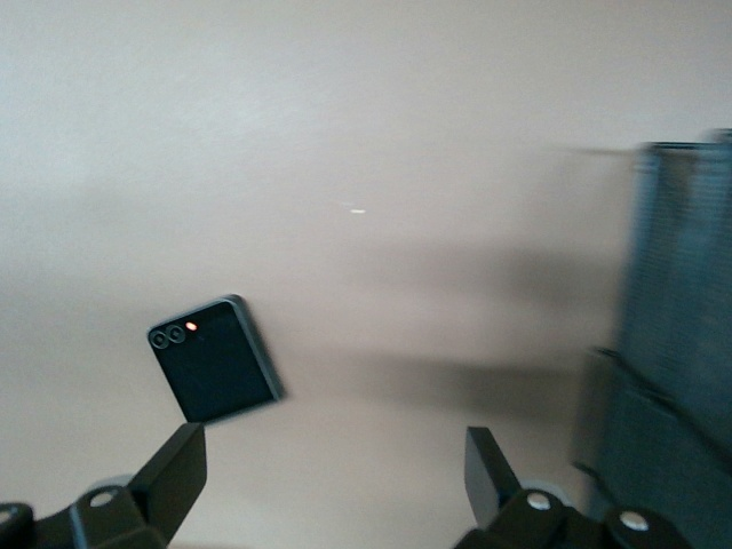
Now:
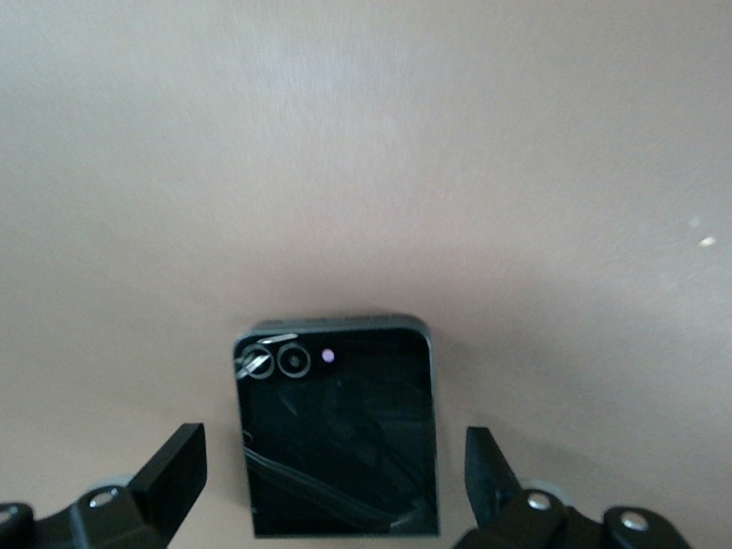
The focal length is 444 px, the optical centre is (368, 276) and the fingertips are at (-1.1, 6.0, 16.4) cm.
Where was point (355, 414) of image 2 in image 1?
[212, 351]
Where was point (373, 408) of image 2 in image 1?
[222, 347]
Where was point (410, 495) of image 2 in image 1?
[254, 382]
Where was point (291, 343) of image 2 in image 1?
[171, 325]
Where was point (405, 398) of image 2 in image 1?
[234, 337]
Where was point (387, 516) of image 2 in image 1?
[247, 396]
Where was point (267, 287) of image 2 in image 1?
[152, 299]
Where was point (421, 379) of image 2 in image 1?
[237, 324]
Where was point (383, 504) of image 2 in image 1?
[248, 391]
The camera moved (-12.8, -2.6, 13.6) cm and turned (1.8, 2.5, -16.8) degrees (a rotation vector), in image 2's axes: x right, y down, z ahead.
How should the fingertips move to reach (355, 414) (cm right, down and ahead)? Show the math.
Match in image 1: (212, 351)
Lens distortion: small
Corrected for the turn = (212, 351) rotated by (-1.8, -2.5, 16.8) degrees = (172, 314)
Shift in x = 172 - 355 = -183 px
Pixels from centre = 172 - 368 = -196 px
Depth = (focal length * move right - pixels from centre * move ahead) / shift = (444 * (-12.8) - (-196) * 13.6) / (-183) = (-5683.2 - (-2665.6)) / (-183) = -3017.6 / (-183) = 16.5 cm
Right of the camera = (x - centre x) * depth / focal length = (355 - 368) * 16.5 / 444 = -0.5 cm
Down from the camera = (y - centre y) * depth / focal length = (414 - 276) * 16.5 / 444 = 5.1 cm
Offset = (right, down, depth) - fingertips = (-0.5, 5.1, 16.5) - (-1.1, 6.0, 16.4) = (0.6, -0.9, 0.1) cm
Between the fingers? yes
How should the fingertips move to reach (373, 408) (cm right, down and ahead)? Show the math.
Match in image 1: (222, 347)
Lens distortion: small
Corrected for the turn = (222, 347) rotated by (-1.8, -2.5, 16.8) degrees = (183, 313)
Shift in x = 183 - 373 = -190 px
Pixels from centre = 183 - 368 = -185 px
Depth = (focal length * move right - pixels from centre * move ahead) / shift = (444 * (-12.8) - (-185) * 13.6) / (-190) = (-5683.2 - (-2516)) / (-190) = -3167.2 / (-190) = 16.7 cm
Right of the camera = (x - centre x) * depth / focal length = (373 - 368) * 16.7 / 444 = 0.2 cm
Down from the camera = (y - centre y) * depth / focal length = (408 - 276) * 16.7 / 444 = 5.0 cm
Offset = (right, down, depth) - fingertips = (0.2, 5.0, 16.7) - (-1.1, 6.0, 16.4) = (1.3, -1.0, 0.3) cm
Between the fingers? yes
